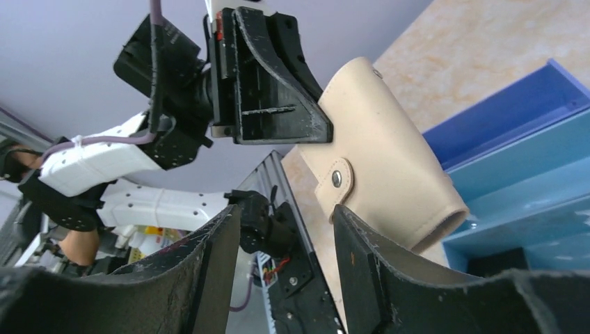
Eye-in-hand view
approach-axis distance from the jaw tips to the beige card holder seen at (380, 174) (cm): 1.4
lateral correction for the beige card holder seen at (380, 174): right
